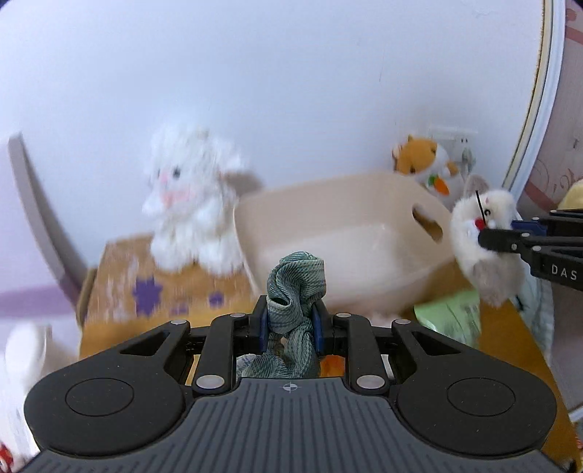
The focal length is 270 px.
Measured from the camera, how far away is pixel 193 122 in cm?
38.0

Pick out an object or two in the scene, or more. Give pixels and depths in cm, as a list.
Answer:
- white fluffy plush [193, 204]: 34.6 cm
- crumpled green cloth [295, 287]: 12.0 cm
- beige plastic basket [339, 233]: 48.0 cm
- patterned box [146, 291]: 39.6 cm

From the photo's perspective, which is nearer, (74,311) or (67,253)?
(74,311)

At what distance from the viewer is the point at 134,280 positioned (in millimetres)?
413

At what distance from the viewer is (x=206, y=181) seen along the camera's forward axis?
35.0 centimetres

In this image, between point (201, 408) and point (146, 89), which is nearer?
point (201, 408)

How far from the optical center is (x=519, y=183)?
59.8 cm

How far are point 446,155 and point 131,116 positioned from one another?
570mm

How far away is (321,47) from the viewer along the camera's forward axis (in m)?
0.34

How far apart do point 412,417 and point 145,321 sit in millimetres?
407

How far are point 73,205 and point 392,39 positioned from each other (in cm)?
65.5

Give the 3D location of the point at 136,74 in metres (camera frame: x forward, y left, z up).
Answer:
(0.299, 0.226, 0.241)

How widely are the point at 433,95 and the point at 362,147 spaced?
0.19 metres

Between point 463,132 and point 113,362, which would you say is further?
point 463,132

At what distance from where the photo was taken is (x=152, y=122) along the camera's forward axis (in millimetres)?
358

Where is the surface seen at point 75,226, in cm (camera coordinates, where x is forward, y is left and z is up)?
(43.3, 44.3, 2.4)

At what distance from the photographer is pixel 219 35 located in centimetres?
29.7

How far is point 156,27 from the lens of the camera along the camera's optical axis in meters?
0.26
